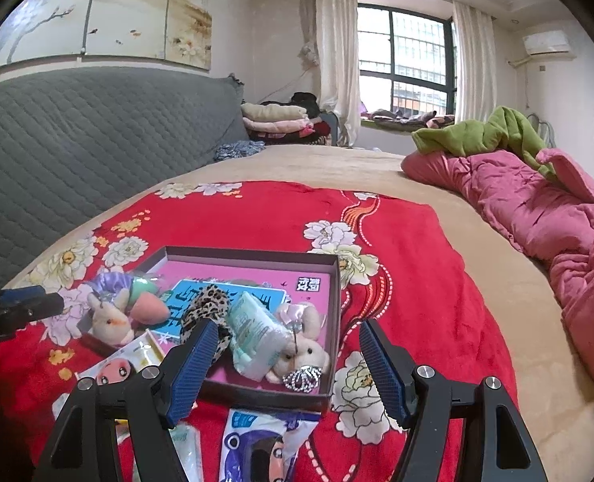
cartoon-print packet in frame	Y
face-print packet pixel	(122, 367)
